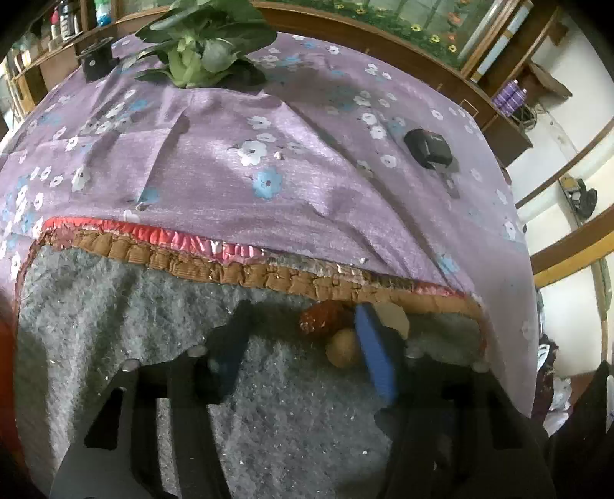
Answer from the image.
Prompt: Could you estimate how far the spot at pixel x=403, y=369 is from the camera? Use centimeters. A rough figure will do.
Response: 7 centimetres

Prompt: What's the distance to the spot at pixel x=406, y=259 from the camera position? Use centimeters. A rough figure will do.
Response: 17 centimetres

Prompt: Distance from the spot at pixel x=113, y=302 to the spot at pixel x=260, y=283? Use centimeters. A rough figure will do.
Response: 9 centimetres

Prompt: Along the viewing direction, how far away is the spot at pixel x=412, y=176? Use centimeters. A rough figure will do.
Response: 22 centimetres

